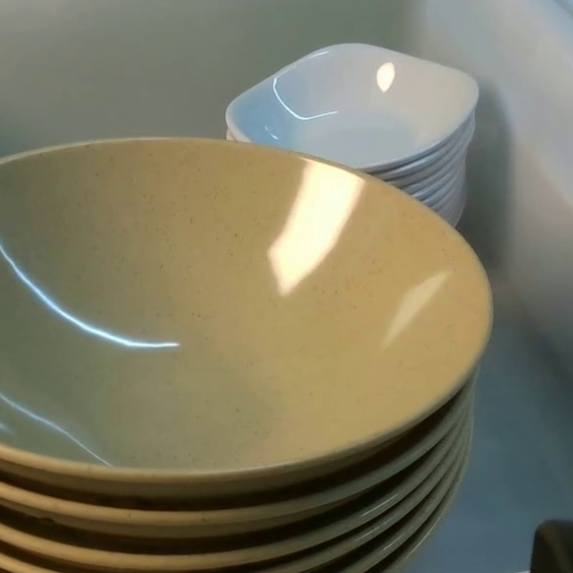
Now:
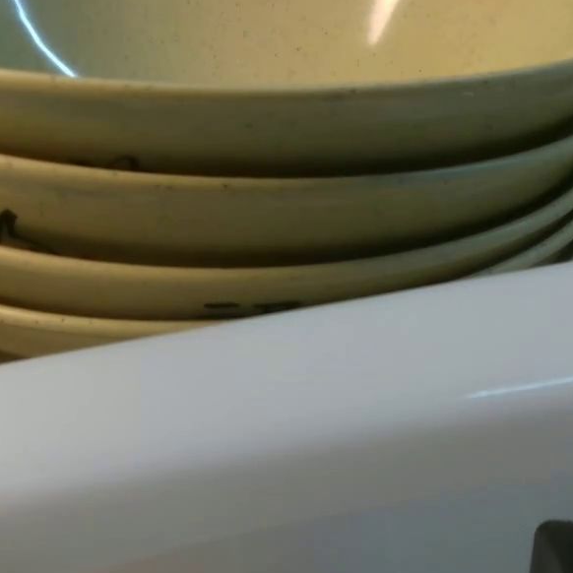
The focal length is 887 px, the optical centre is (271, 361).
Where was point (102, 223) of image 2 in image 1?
[118, 530]
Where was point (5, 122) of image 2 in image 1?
[54, 479]
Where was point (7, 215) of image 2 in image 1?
[48, 519]
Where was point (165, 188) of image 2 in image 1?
[162, 520]
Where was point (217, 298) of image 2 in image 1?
[194, 570]
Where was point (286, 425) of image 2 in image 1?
out of view
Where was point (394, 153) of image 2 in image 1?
[309, 485]
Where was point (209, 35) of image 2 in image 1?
[165, 233]
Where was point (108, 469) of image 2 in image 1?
out of view
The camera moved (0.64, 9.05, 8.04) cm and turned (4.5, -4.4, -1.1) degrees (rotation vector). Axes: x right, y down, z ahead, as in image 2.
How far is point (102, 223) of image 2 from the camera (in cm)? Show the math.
Match in image 1: (118, 530)
Lens distortion: small
With the camera's turn undone = (118, 530) rotated by (-4.5, 4.4, 1.1) degrees = (181, 599)
Shift in y = 599 - 223 = 376 px
Pixels from centre = 599 - 361 = 238 px
Depth = (focal length · move down - pixels from centre · move ahead) / shift = (887 · 9.05 - 238 · 8.04) / 376 = (8027.35 - 1913.52) / 376 = 6113.83 / 376 = 16.3 cm
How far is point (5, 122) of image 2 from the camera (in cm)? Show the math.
Match in image 1: (54, 479)
Lens distortion: small
With the camera's turn undone = (54, 479) rotated by (-4.5, 4.4, 1.1) degrees = (120, 545)
Shift in y = 545 - 122 = 423 px
Pixels from centre = 545 - 361 = 184 px
Depth = (focal length · move down - pixels from centre · move ahead) / shift = (887 · 9.05 - 184 · 8.04) / 423 = (8027.35 - 1479.36) / 423 = 6547.99 / 423 = 15.5 cm
